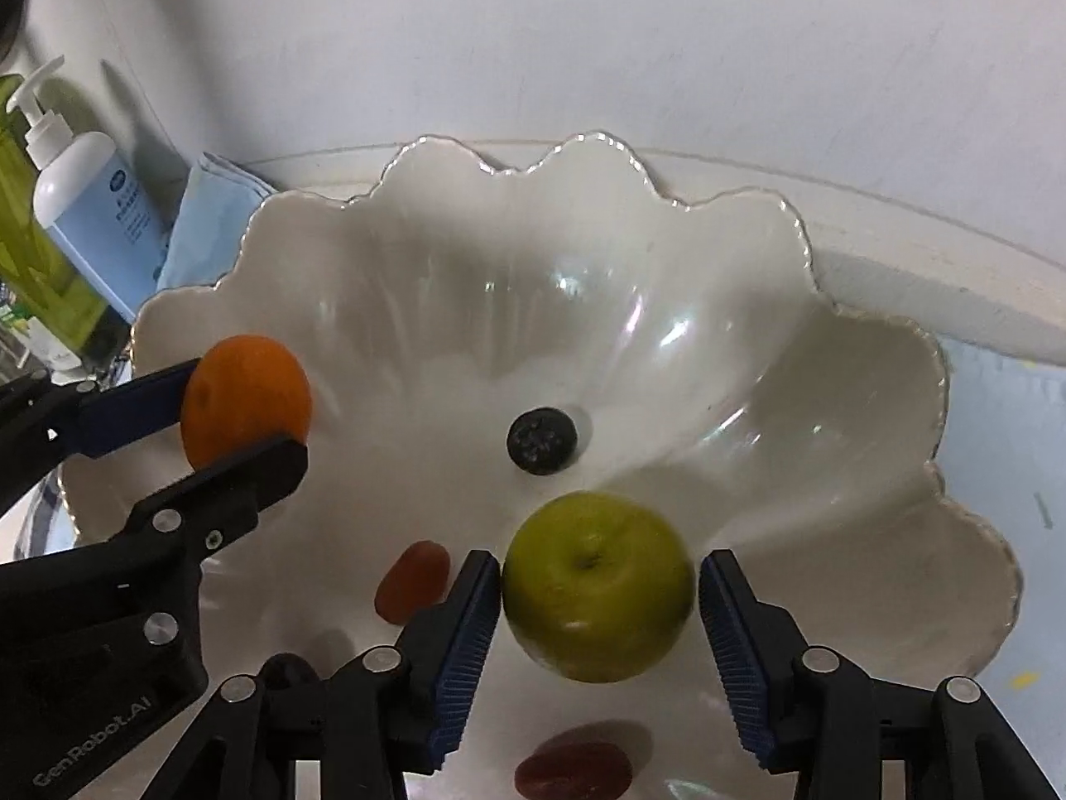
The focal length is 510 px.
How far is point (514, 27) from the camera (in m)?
0.129
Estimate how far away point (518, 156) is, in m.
0.175
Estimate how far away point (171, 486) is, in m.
0.084
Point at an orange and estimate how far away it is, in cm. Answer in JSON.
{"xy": [250, 390], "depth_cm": 11.4}
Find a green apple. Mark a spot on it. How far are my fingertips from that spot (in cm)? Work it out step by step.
Where the fingertips would meet: at (604, 564), depth ≈ 12.9 cm
Green apple: at (599, 573), depth ≈ 9.5 cm
Ahead = object depth − fingertip depth = 9.5 − 12.9 = -3.4 cm
Right of the fingertips ≈ -0.1 cm
Down from the fingertips ≈ -0.8 cm
Distance = √(ahead² + right² + down²) = √((-3.4)² + (-0.1)² + (-0.8)²) = 3.5 cm
